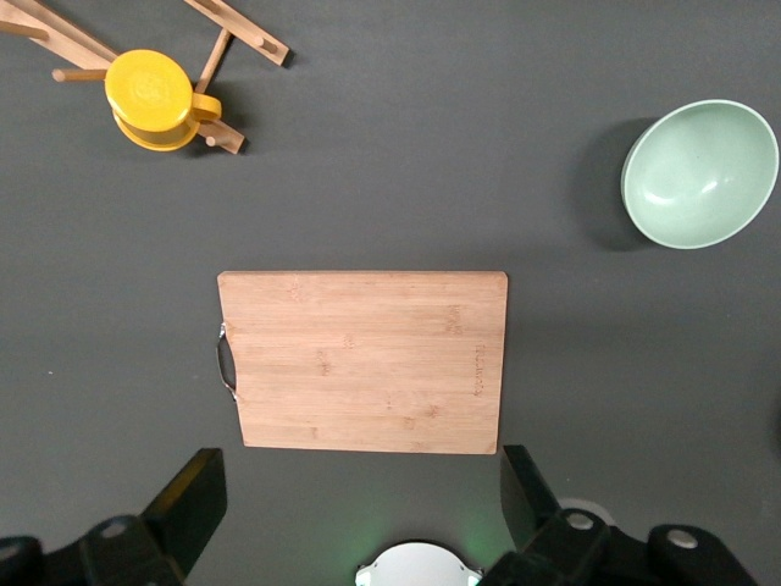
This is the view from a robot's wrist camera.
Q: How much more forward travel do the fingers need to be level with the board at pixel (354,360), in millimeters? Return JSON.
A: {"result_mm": 402}
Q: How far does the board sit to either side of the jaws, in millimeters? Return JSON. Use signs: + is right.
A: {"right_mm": -38}
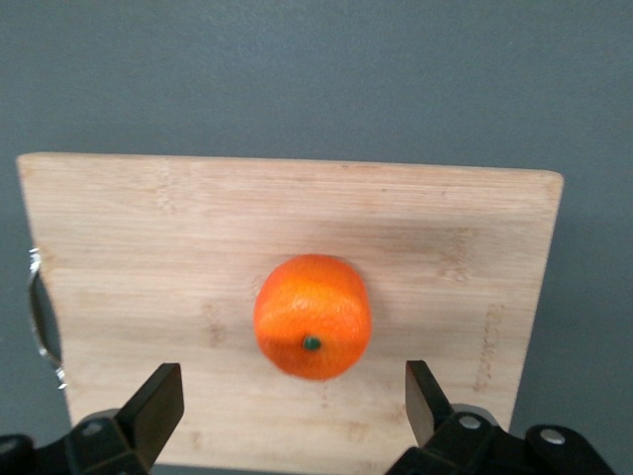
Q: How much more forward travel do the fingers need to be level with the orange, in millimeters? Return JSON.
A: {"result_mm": 33}
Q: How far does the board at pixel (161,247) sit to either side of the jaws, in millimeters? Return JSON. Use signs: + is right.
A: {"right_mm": -92}
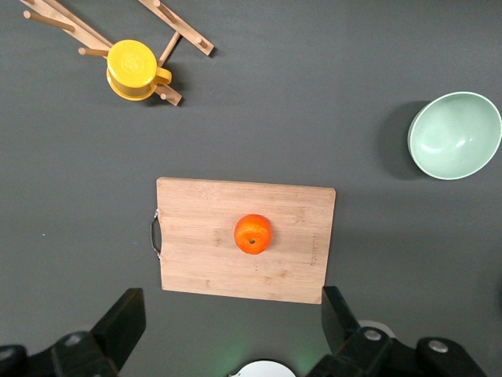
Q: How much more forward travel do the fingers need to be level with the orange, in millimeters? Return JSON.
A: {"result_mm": 356}
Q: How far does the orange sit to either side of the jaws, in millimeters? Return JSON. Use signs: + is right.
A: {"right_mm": 10}
